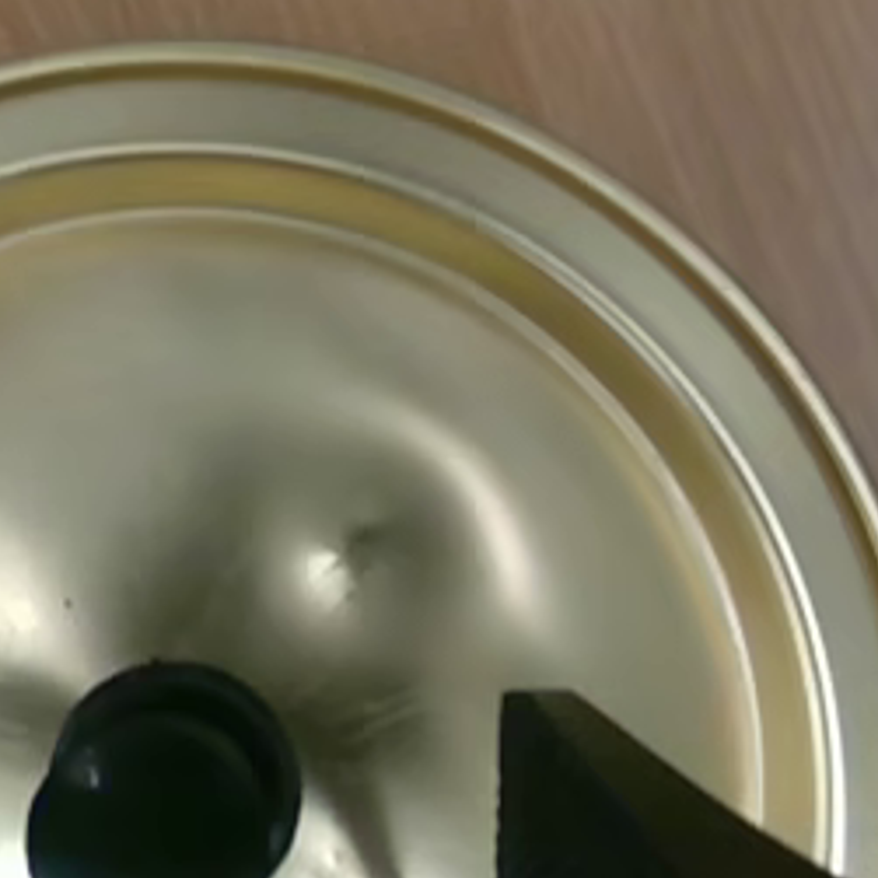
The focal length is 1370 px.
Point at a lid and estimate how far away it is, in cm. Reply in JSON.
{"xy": [257, 369], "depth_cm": 16.7}
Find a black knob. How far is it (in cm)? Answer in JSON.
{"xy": [162, 820], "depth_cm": 13.7}
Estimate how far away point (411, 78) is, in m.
0.160
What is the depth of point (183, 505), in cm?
16.9
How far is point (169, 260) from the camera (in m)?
0.166
